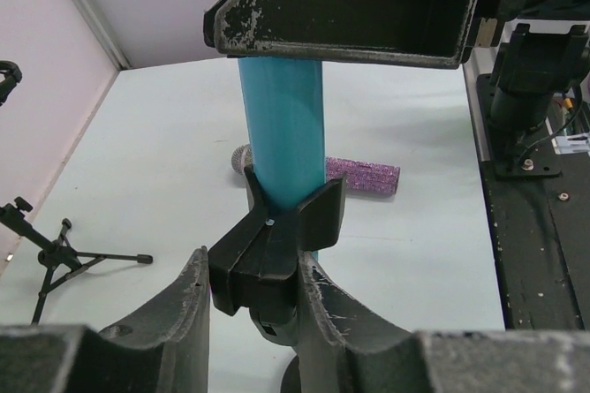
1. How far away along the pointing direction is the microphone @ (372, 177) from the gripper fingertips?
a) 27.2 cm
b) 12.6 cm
a
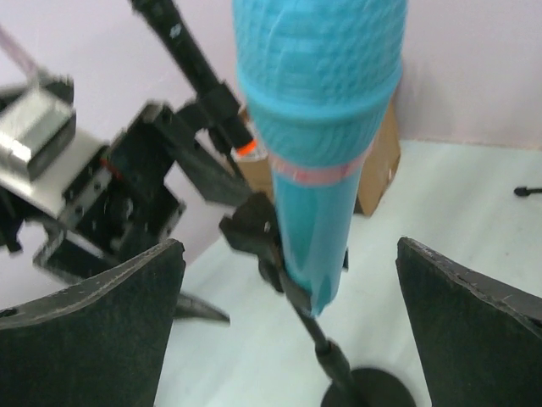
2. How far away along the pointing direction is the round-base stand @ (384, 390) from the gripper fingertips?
1.7 cm.
